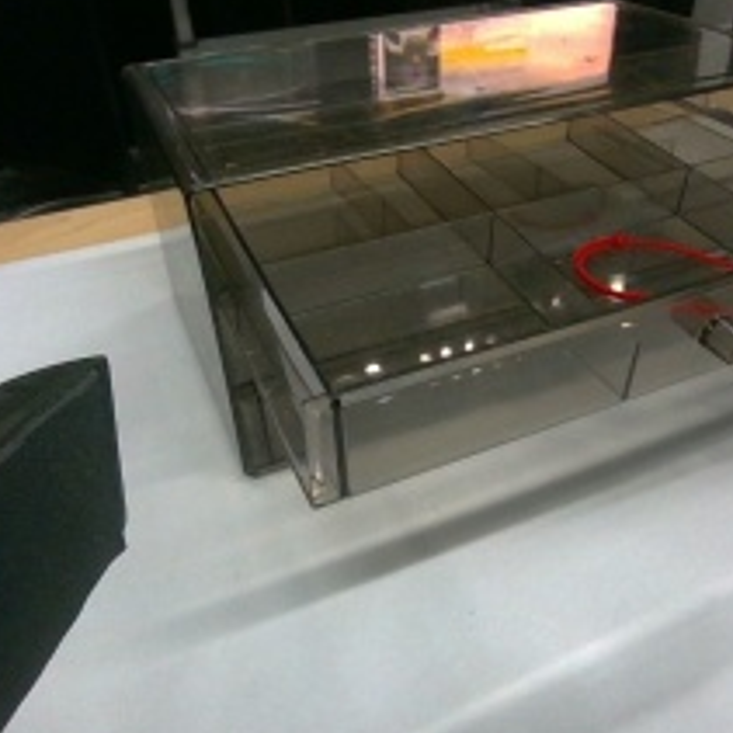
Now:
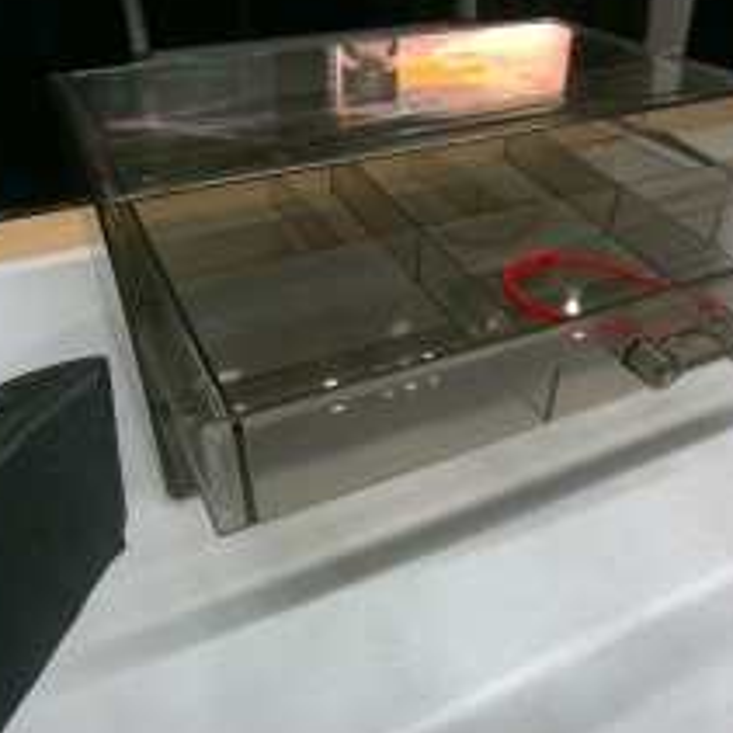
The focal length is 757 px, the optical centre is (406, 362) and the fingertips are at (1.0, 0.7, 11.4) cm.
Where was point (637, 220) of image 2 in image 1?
[706, 201]
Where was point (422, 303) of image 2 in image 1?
[494, 285]
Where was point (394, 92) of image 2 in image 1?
[437, 77]
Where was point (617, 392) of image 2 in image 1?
[694, 371]
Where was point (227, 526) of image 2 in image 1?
[322, 498]
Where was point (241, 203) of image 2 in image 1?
[306, 189]
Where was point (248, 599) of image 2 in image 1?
[325, 572]
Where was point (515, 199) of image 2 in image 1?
[579, 182]
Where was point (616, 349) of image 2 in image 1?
[694, 328]
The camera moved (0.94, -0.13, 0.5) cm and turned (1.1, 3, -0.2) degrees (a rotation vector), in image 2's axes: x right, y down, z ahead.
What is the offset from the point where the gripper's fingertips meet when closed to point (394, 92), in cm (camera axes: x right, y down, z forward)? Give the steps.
Same point in image 1: (437, 77)
Lens distortion: small
Corrected for the turn = (437, 77) rotated by (-1.1, -3, 0.2) degrees = (398, 94)
Disparity in x = 398 - 394 = 4 px, too small to triangulate
Depth by eye ≈ 29.1 cm
Right of the camera = (x - centre x) · depth / focal length = (394 - 406) · 29.1 / 757 = -0.5 cm
Down from the camera = (y - centre y) · depth / focal length = (92 - 362) · 29.1 / 757 = -10.4 cm
From the fingertips = (right, down, depth) - fingertips = (-0.5, -10.4, 29.1) - (1.0, 0.7, 11.4) = (-1.5, -11.1, 17.7) cm
Between the fingers? no
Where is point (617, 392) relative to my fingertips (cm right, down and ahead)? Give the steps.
Same point in image 1: (694, 371)
Lens distortion: small
Corrected for the turn = (694, 371) rotated by (-1.1, -3, 0.2) degrees = (650, 386)
Disparity in x = 650 - 617 = 33 px
Pixels from centre = 650 - 406 = 244 px
Depth = (focal length · move right - pixels from centre · move ahead) / disparity = (757 · 0.94 - 244 · 0.5) / 33 = (711.58 - 122) / 33 = 589.58 / 33 = 17.9 cm
Right of the camera = (x - centre x) · depth / focal length = (617 - 406) · 17.9 / 757 = 5.0 cm
Down from the camera = (y - centre y) · depth / focal length = (392 - 362) · 17.9 / 757 = 0.7 cm
From the fingertips = (right, down, depth) - fingertips = (5.0, 0.7, 17.9) - (1.0, 0.7, 11.4) = (4.0, 0.0, 6.5) cm
Between the fingers? no
